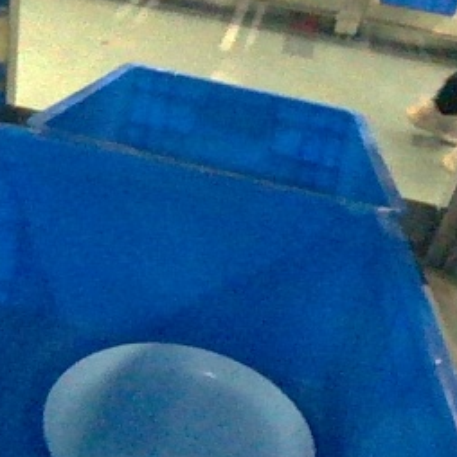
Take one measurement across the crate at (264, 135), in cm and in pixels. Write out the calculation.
Physical span ≈ 33.7 cm
Edge pixels: (78, 93), (383, 163)
Span in the image = √((383 - 78)² + (163 - 93)²) = 313 px
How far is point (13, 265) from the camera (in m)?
0.62
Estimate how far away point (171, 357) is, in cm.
58.1
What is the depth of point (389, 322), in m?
0.44
